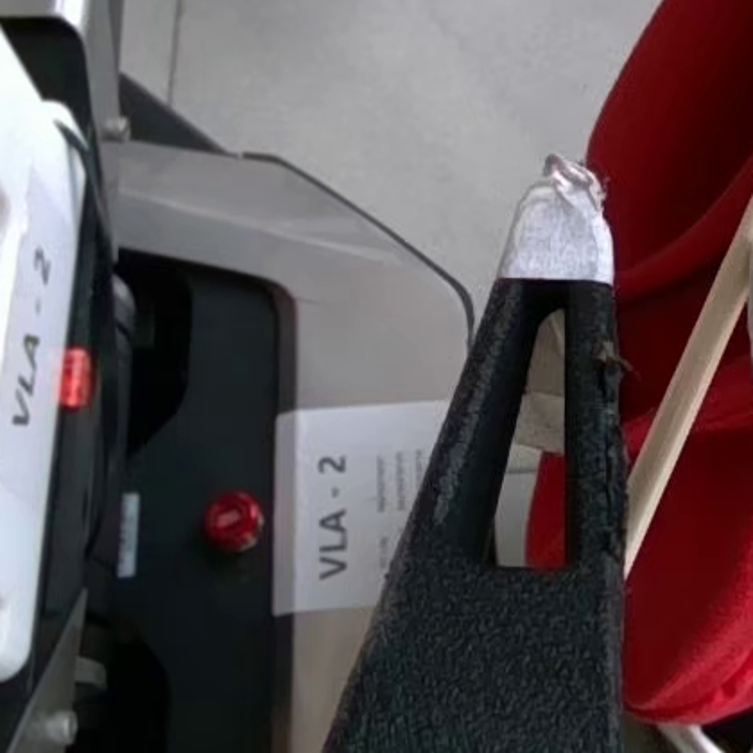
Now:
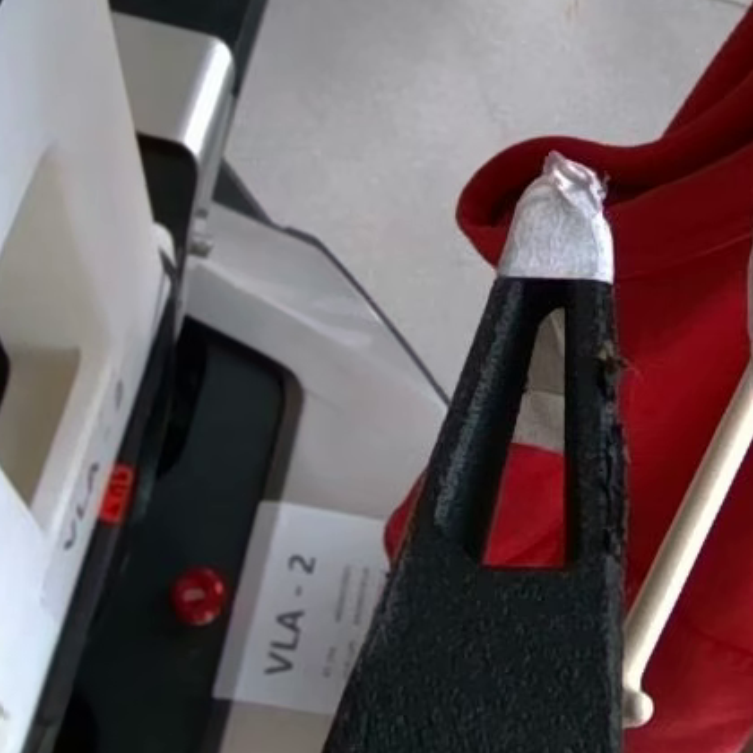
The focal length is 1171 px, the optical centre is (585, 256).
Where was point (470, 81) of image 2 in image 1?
[415, 2]
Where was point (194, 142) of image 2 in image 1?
[71, 13]
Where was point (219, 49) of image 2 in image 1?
out of view
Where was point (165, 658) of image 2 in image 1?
[216, 589]
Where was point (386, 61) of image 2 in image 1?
[326, 5]
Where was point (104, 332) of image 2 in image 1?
[0, 194]
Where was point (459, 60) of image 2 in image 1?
out of view
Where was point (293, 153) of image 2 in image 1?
[252, 111]
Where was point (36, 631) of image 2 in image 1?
[2, 507]
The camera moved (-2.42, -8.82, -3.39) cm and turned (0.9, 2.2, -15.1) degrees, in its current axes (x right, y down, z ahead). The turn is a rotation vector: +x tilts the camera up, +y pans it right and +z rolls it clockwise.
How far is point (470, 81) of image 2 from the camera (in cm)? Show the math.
Match in image 1: (415, 2)
Lens distortion: small
Without the rotation = (415, 2) rotated by (-0.9, -2.2, 15.1) degrees = (440, -22)
Parallax in y = -22 - 81 = -103 px
Pixels from centre = -22 - 256 = -278 px
Depth = (focal length * move down - pixels from centre * move ahead) / parallax = (1171 * (-8.82) - (-278) * (-3.39)) / (-103) = (-10328.22 - 942.42) / (-103) = -11270.64 / (-103) = 109.4 cm
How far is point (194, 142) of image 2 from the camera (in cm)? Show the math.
Match in image 1: (71, 13)
Lens distortion: small
Without the rotation = (71, 13) rotated by (-0.9, -2.2, 15.1) degrees = (99, -105)
Parallax in y = -105 - 142 = -247 px
Pixels from centre = -105 - 256 = -361 px
Depth = (focal length * move down - pixels from centre * move ahead) / parallax = (1171 * (-8.82) - (-361) * (-3.39)) / (-247) = (-10328.22 - 1223.79) / (-247) = -11552.01 / (-247) = 46.8 cm
